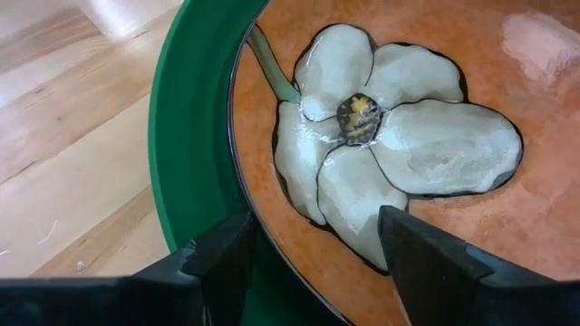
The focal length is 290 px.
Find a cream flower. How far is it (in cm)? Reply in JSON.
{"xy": [383, 139], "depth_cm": 14.2}
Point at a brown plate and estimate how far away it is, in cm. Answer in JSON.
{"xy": [498, 48], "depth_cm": 15.3}
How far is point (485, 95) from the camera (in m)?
0.150
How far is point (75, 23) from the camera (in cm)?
15.9
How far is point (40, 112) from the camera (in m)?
0.140
